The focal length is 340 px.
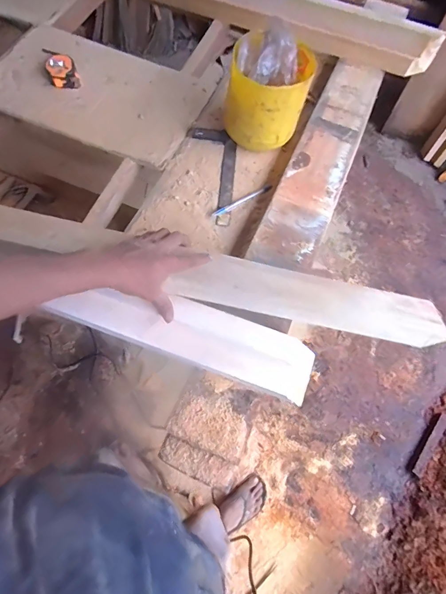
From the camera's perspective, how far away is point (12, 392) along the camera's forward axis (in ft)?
4.310

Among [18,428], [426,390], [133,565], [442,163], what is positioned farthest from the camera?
[442,163]

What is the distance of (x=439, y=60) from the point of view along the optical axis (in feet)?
5.568

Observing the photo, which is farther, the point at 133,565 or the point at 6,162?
the point at 6,162

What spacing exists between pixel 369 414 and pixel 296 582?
61.7cm

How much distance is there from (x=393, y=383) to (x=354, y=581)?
0.690m

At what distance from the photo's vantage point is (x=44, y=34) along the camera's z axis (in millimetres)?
895

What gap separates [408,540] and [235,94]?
1.446m

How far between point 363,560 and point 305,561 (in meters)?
0.203

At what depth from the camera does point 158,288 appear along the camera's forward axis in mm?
493

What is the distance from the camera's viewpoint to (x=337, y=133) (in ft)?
2.475

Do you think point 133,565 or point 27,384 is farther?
point 27,384

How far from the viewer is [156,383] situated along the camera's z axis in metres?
1.340

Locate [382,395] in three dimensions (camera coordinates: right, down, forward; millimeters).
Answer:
(630, 390, 1350)

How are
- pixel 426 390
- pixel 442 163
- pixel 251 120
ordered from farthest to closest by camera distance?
1. pixel 442 163
2. pixel 426 390
3. pixel 251 120

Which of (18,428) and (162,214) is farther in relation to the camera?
(18,428)

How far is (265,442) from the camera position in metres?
1.274

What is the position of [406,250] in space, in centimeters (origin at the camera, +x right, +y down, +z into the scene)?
(86.8, -21.9, 161.2)

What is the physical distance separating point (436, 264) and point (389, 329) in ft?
4.220

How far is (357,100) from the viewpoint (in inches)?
31.85

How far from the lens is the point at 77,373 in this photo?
1.358 m

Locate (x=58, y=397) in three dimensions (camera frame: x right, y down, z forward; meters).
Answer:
(-0.640, 0.390, 1.327)

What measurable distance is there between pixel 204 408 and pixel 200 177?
0.474 m
